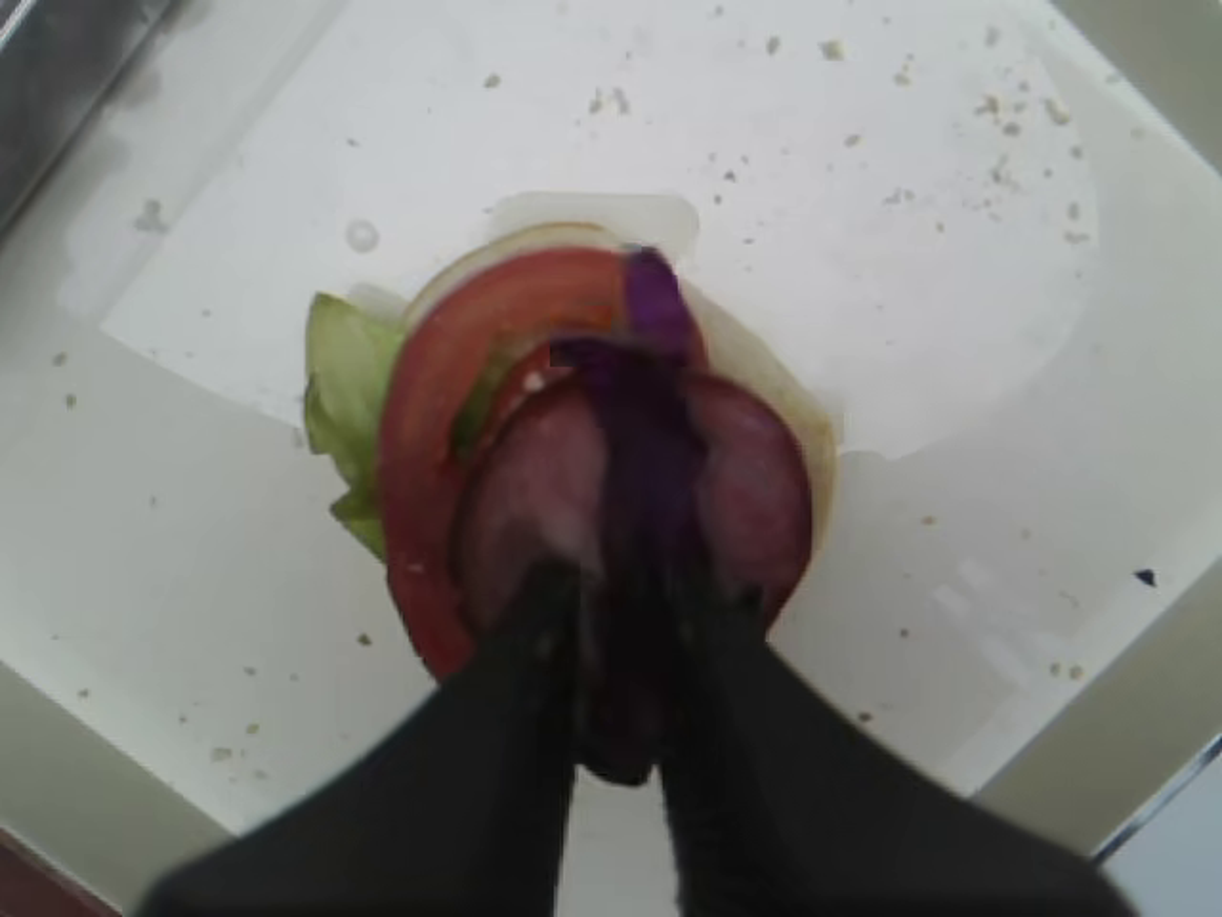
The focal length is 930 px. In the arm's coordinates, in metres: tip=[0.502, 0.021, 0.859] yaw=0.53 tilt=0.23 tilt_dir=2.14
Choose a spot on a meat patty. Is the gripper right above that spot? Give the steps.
Meat patty: pixel (755, 497)
Going straight down, the gripper lands at: (618, 504)
Gap right in the picture ≈ 0.022 m
Gap up in the picture ≈ 0.010 m
Picture right, in the arm's axes = (cos(yaw), sin(yaw)) = (cos(0.53), sin(0.53)) = (0.863, 0.506)
Picture up, in the arm's axes = (-sin(yaw), cos(yaw)) = (-0.506, 0.863)
Move = gap right · picture right + gap up · picture up = 0.022 · (0.863, 0.506) + 0.010 · (-0.506, 0.863) = (0.014, 0.020) m
New position = tip + move = (0.502, 0.021) + (0.014, 0.020) = (0.516, 0.041) m
Distance to move = √(0.014² + 0.020²) = 0.024 m
Lined up (within 0.02 m)? 0.024 ≥ 0.02, so no
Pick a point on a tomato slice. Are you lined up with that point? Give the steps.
Tomato slice: pixel (430, 438)
Going straight down, the gripper lands at: (618, 504)
Gap right in the picture ≈ -0.031 m
Gap up in the picture ≈ 0.020 m
Picture right, in the arm's axes = (cos(yaw), sin(yaw)) = (cos(0.53), sin(0.53)) = (0.863, 0.506)
Picture up, in the arm's axes = (-sin(yaw), cos(yaw)) = (-0.506, 0.863)
Move = gap right · picture right + gap up · picture up = -0.031 · (0.863, 0.506) + 0.020 · (-0.506, 0.863) = (-0.037, 0.002) m
New position = tip + move = (0.502, 0.021) + (-0.037, 0.002) = (0.465, 0.023) m
Distance to move = √((-0.037)² + 0.002²) = 0.037 m
Lined up (within 0.02 m)? 0.037 ≥ 0.02, so no
